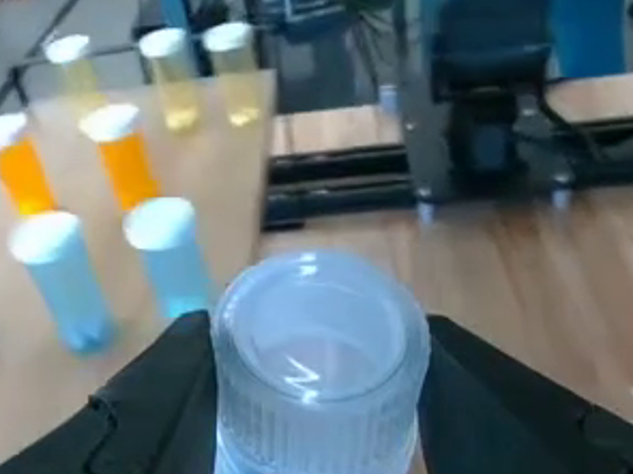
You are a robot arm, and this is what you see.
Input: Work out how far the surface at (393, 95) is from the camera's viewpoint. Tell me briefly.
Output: 28.1 in or so.
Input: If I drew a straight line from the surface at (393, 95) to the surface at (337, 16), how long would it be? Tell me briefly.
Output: Around 75.0 in, point to point.
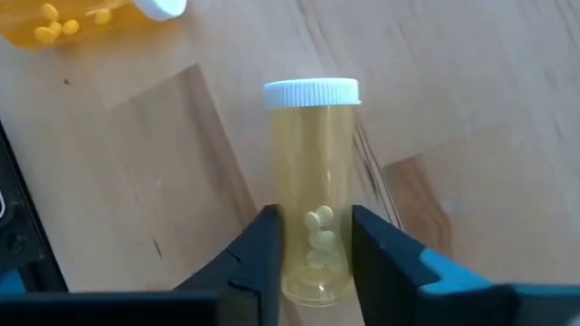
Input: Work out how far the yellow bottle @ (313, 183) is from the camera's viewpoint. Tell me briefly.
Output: 3.7 in or so.
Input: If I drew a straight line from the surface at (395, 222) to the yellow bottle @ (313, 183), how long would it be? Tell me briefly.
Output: Around 1.1 in, point to point.
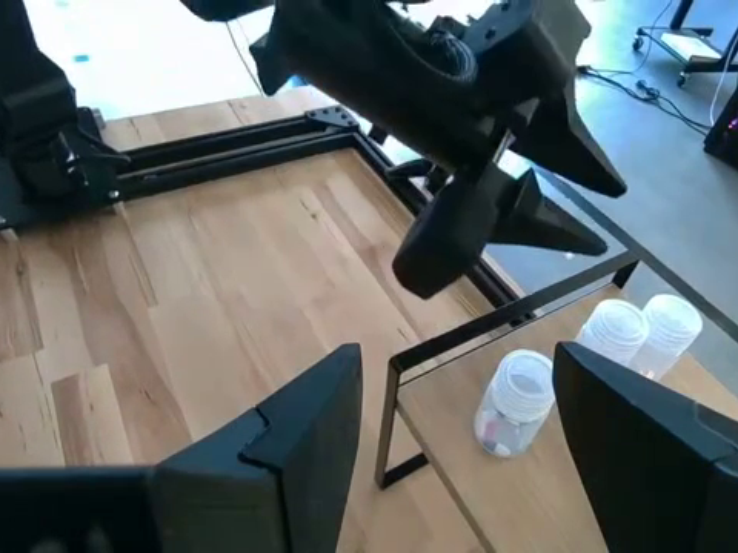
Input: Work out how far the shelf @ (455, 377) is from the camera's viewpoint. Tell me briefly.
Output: 12.0 in or so.
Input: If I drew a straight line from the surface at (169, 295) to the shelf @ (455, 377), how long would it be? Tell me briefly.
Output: Around 13.4 in, point to point.
